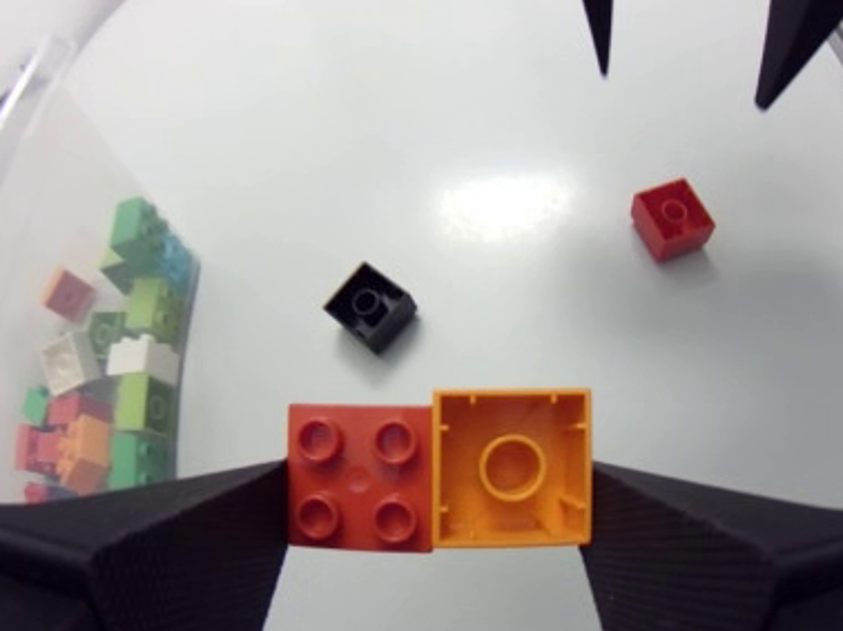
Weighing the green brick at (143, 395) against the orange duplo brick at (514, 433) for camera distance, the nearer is the orange duplo brick.
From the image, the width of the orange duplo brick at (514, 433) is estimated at 3.2 centimeters.
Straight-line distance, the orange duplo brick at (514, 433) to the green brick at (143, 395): 21.3 centimeters.
